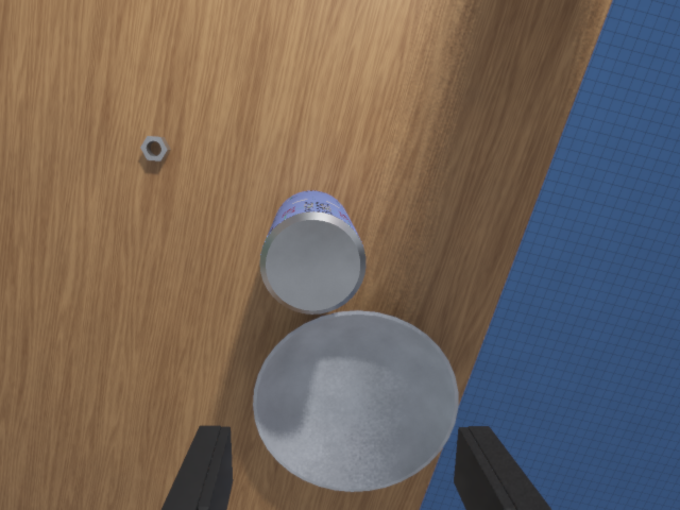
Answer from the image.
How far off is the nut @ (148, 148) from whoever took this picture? 355 mm
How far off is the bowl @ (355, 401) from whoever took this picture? 430 mm
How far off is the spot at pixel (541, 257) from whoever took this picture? 1301 mm
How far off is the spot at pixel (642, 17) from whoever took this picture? 1159 mm
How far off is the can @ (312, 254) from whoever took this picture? 268 mm
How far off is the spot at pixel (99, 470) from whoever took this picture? 436 mm
